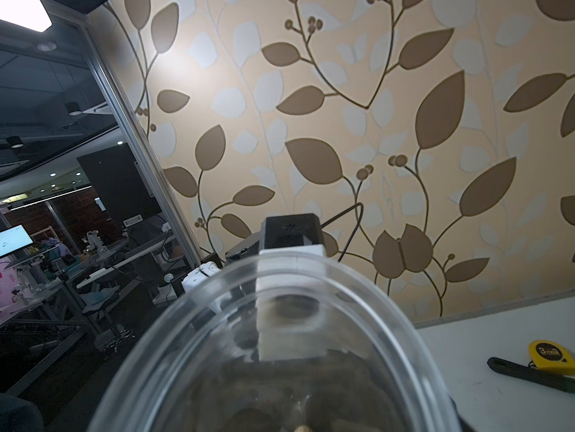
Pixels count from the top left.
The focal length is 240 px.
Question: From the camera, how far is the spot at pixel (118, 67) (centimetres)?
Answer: 60.8

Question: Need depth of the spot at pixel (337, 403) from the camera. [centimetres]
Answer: 6.9

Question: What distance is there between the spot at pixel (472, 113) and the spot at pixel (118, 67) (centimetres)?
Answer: 85.7

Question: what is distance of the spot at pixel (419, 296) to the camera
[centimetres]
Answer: 68.8

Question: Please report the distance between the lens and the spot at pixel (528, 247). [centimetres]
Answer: 60.2

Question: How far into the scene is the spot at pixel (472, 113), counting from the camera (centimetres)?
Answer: 52.8

